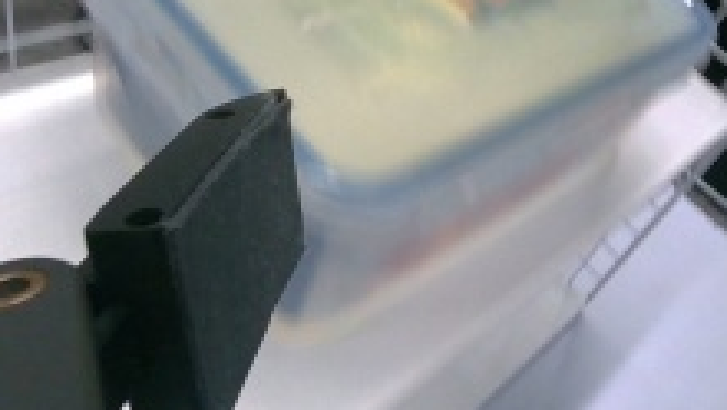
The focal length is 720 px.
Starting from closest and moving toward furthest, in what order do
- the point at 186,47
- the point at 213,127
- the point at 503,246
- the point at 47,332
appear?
1. the point at 47,332
2. the point at 213,127
3. the point at 186,47
4. the point at 503,246

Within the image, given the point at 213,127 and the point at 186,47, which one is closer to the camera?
the point at 213,127

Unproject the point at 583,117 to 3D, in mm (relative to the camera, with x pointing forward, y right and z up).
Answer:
(206, 66, 26)

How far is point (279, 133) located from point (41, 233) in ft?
0.438

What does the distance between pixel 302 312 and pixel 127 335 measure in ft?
0.392

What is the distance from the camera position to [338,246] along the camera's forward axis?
175mm

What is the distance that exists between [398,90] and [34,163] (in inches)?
4.37

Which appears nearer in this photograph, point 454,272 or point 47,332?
point 47,332

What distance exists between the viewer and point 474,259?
0.238 m

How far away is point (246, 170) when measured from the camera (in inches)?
3.63

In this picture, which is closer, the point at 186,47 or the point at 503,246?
the point at 186,47

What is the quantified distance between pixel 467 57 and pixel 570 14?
5.3 cm

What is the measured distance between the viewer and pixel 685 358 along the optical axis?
496 mm

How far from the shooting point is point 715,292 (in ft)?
1.790

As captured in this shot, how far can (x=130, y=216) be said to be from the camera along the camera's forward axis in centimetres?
7.9

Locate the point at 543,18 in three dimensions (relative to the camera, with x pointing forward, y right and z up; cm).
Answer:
(22.2, 5.8, 6.0)

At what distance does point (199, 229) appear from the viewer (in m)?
0.081

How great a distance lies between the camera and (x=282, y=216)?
0.106 meters

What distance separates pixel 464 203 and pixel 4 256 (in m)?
0.120

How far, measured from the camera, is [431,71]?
19.2cm

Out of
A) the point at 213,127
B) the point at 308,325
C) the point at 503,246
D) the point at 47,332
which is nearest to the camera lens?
the point at 47,332

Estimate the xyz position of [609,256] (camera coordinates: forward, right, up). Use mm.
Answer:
(534, 190, -40)
